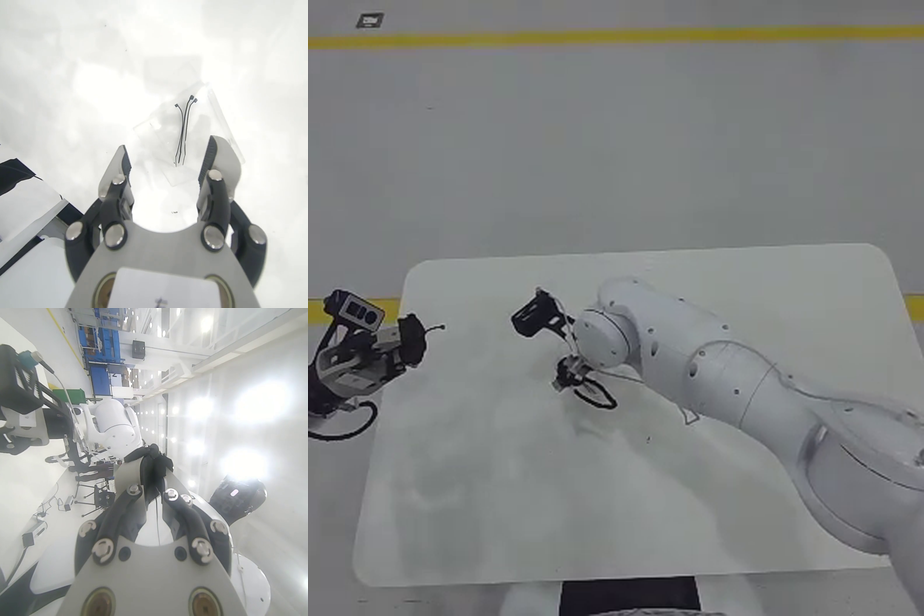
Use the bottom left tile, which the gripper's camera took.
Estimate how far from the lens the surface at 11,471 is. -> Estimated at 1.1 feet.
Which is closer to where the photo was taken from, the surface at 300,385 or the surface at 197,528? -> Looks like the surface at 197,528.
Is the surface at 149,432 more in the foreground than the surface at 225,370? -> No
